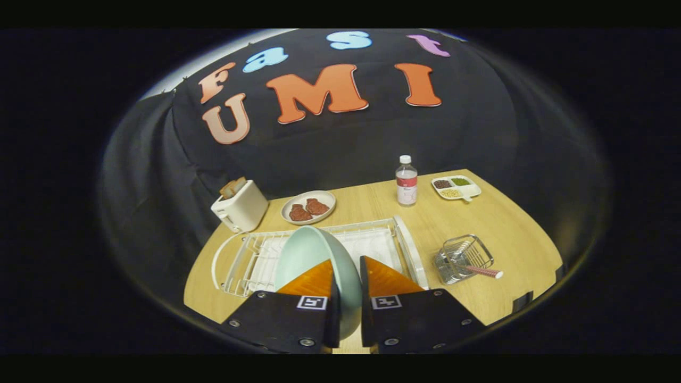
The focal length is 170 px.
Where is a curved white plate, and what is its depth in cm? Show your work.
Position in the image: (325, 197)
Opposite edges: (282, 216), (335, 199)
Size in the image = sqrt((335 - 282)^2 + (216 - 199)^2) = 56 px
True size: about 19.7 cm
Distance = focal length * true size / size in the image = 170 * 19.7 / 56 = 59.8 cm
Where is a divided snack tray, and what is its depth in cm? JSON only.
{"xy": [457, 192], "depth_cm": 48.9}
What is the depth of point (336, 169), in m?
0.677
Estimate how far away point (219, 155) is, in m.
0.648
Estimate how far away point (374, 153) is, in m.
0.631
